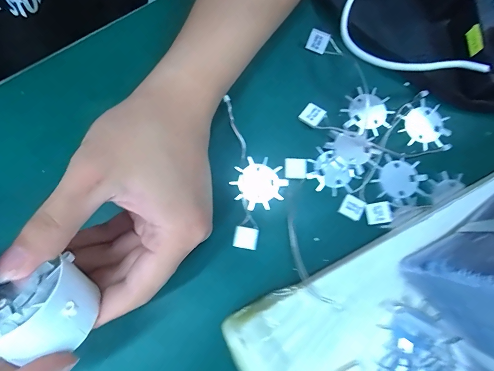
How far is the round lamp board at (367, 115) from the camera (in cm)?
25.3
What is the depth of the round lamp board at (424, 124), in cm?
25.3
